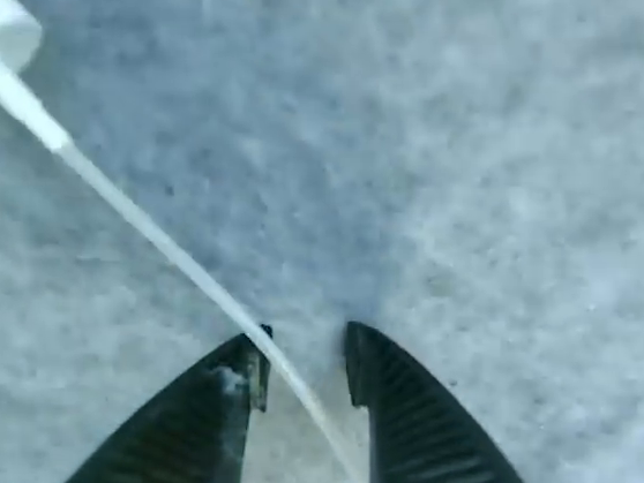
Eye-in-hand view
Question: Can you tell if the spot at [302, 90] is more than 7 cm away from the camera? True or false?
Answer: true

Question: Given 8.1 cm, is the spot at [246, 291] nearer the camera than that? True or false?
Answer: false

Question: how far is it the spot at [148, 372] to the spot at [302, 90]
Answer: approximately 7.9 cm

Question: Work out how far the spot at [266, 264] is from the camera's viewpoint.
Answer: approximately 11.1 cm

